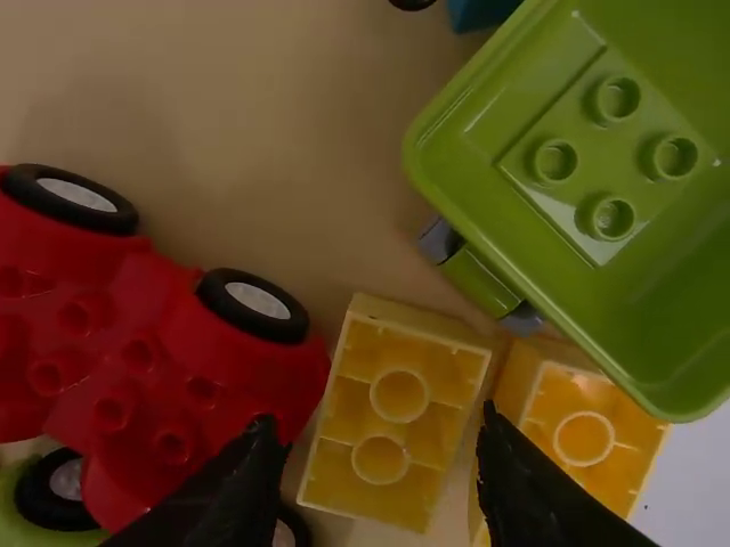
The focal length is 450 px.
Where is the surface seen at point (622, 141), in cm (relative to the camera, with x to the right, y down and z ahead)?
(4.9, -2.7, 8.8)

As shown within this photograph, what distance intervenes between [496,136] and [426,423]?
0.06 meters

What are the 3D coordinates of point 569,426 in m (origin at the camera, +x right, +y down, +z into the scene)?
(0.042, 0.032, 0.095)

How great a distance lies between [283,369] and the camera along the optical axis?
0.10 m

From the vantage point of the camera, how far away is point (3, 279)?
94 millimetres

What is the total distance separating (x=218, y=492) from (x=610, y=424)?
0.256ft

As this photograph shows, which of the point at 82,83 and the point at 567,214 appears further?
the point at 82,83

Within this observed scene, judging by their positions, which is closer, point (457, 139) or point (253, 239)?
point (457, 139)

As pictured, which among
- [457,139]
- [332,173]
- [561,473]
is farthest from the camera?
[332,173]

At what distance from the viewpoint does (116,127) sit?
11.5 centimetres

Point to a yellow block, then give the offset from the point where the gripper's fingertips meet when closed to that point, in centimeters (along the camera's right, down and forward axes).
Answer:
(399, 399), offset (0.5, -0.8, 0.3)

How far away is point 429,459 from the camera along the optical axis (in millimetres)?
98

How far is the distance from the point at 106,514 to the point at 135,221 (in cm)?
6.6

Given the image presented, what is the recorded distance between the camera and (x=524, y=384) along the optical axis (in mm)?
97

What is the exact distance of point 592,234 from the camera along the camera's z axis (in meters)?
0.09

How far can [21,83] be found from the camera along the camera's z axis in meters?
0.11

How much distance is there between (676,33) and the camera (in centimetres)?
8.1

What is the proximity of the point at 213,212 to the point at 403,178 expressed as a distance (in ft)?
0.17
